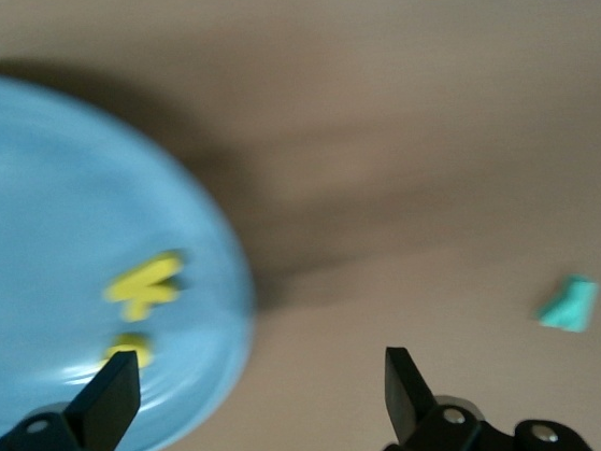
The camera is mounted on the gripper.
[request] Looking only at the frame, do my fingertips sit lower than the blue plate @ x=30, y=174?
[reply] yes
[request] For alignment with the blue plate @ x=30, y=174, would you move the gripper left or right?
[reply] left
